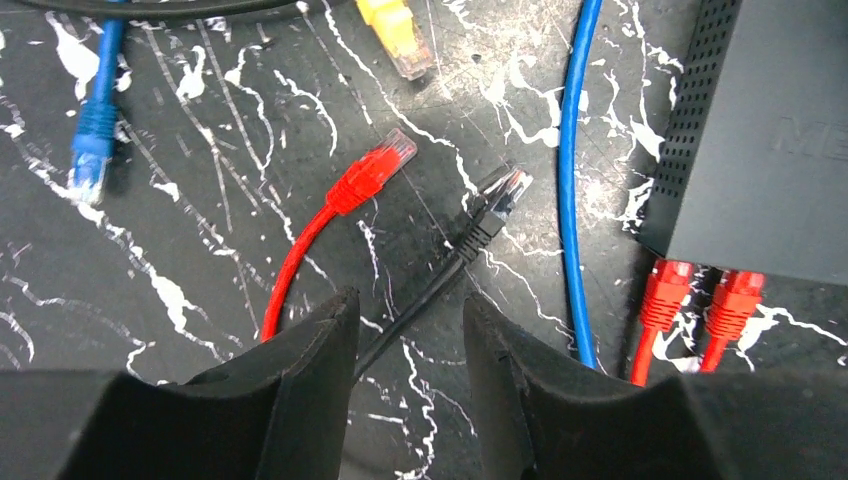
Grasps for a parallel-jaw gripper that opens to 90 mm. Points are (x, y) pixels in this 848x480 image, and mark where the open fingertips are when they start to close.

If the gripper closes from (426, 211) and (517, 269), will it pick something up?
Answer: Yes

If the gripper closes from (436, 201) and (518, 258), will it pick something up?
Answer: Yes

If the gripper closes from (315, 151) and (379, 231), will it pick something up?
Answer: Yes

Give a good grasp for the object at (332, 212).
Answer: [[293, 153], [395, 243]]

